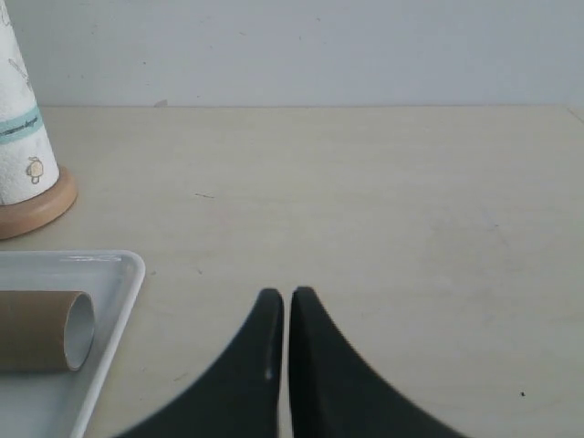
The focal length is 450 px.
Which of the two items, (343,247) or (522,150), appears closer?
(343,247)

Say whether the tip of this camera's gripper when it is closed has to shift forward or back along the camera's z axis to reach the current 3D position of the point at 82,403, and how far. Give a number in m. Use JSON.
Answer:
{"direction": "forward", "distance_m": 0.164}

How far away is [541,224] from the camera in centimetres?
43.3

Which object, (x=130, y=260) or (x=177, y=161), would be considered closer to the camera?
(x=130, y=260)

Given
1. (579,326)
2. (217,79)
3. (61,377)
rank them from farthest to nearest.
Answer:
(217,79) → (579,326) → (61,377)

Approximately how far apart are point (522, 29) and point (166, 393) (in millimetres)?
605

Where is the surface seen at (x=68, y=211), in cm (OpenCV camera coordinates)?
(-22.9, 1.1, 46.9)

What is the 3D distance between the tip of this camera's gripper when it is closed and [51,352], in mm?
235

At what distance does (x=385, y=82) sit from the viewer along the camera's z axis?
0.65m

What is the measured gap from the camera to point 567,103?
0.66 metres

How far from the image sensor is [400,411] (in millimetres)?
66

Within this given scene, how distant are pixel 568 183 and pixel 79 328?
493mm

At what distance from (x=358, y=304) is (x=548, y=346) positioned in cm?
13.5

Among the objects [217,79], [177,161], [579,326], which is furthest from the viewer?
[217,79]

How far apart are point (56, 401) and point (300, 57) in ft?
1.65

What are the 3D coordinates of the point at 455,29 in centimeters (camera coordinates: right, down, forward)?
(21.9, -22.8, 60.3)

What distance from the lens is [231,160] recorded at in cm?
54.9

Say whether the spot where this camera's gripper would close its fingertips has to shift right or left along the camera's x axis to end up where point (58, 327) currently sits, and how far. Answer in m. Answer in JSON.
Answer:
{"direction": "left", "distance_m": 0.145}

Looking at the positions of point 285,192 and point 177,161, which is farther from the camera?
point 177,161

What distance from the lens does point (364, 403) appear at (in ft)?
0.22

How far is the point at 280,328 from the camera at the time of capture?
9.3cm

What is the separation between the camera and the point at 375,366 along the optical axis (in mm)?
309

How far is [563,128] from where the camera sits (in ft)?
1.98

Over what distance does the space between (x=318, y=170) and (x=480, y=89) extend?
11.74 inches

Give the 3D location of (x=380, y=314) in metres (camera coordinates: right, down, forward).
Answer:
(0.069, 0.087, 0.346)

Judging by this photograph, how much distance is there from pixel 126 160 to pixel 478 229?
40.8 cm

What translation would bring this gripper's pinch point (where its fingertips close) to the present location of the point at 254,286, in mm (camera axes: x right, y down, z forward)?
(-30, 39, 253)
